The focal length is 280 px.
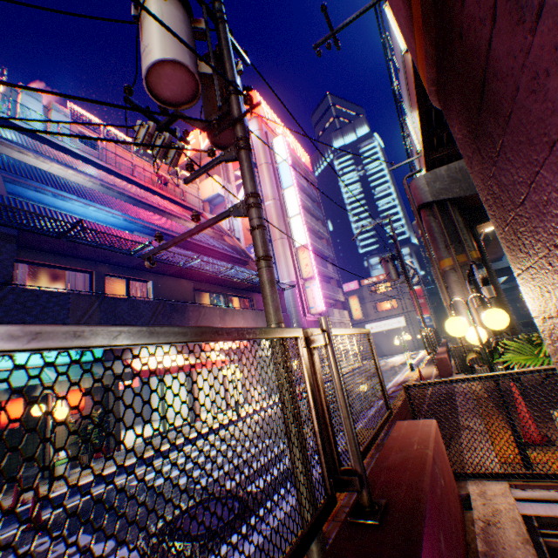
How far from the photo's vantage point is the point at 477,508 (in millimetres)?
2887

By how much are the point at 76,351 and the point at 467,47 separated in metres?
12.0

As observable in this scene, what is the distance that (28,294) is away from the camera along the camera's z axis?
26.6ft

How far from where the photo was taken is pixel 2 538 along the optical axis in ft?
17.8

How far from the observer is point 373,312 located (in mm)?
46375

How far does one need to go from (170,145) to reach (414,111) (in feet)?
30.7

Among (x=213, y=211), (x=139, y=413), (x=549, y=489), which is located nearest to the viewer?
(x=139, y=413)

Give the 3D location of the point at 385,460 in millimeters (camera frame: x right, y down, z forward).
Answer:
(981, 1670, 2562)

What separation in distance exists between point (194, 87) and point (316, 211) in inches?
1454

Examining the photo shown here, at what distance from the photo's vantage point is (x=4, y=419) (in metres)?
7.80

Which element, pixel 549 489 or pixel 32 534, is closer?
pixel 549 489

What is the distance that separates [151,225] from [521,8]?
16523mm

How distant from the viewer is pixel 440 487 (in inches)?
96.3

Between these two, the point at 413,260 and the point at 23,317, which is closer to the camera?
the point at 23,317

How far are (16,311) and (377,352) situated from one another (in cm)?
4537

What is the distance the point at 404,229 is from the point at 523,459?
7656 centimetres

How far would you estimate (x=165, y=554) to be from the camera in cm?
393

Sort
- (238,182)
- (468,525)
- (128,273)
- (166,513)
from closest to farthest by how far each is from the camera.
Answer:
(468,525)
(166,513)
(128,273)
(238,182)

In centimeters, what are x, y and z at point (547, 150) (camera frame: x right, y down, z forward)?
(137, -66, 143)

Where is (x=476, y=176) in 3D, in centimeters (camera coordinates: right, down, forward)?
(196, -102, 277)

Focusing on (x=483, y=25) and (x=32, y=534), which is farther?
(x=32, y=534)

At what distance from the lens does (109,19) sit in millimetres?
4598

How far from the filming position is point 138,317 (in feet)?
35.5
